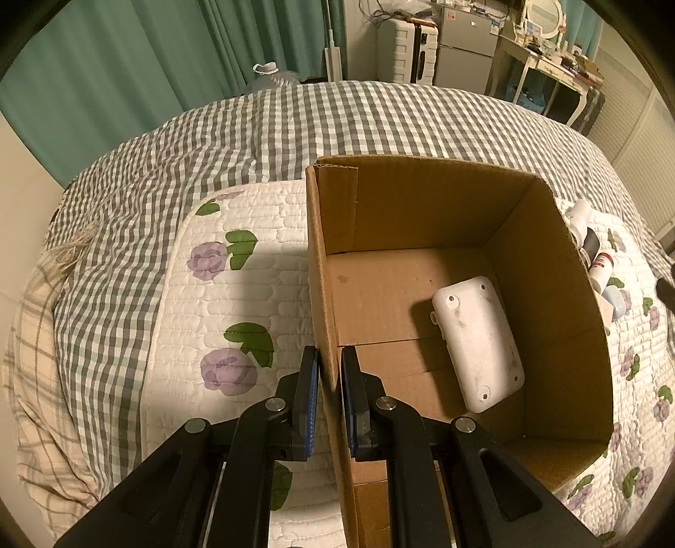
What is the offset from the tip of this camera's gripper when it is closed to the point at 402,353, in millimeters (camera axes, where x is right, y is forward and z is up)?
(58, 63, -17)

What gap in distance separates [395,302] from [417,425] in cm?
14.9

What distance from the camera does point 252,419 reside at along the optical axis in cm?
7.0

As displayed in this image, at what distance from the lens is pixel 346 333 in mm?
202

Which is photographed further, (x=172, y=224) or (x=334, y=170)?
(x=172, y=224)

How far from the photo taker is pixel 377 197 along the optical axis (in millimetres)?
175

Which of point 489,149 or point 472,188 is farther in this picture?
point 489,149

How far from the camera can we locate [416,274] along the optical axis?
218 millimetres

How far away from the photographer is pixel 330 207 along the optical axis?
0.586ft

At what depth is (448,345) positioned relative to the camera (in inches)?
7.04

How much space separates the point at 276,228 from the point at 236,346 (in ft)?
0.376

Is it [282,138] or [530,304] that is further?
[282,138]

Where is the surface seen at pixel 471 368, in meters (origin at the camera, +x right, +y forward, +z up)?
(0.106, 0.167, -0.060)

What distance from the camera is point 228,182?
0.288 meters

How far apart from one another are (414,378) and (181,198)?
33.6 centimetres

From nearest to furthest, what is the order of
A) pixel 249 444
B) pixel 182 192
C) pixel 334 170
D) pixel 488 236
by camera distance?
pixel 249 444, pixel 334 170, pixel 488 236, pixel 182 192

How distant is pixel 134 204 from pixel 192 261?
20.4 cm

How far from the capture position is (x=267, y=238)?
0.235 metres

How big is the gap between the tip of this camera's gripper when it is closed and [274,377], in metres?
0.078

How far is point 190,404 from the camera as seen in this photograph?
172 millimetres

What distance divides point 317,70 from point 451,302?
2.434 metres

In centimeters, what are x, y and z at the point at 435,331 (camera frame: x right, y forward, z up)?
(8.7, 19.8, -3.6)

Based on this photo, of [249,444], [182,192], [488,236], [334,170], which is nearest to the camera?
[249,444]

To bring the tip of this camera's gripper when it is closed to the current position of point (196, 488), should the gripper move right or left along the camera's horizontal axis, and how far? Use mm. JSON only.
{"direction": "left", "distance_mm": 33}

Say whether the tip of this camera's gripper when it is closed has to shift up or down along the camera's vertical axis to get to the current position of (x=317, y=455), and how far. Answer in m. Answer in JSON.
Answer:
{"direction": "down", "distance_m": 0.087}

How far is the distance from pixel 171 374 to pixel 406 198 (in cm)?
23.4

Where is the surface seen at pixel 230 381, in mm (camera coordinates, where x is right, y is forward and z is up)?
(-77, 184, -74)
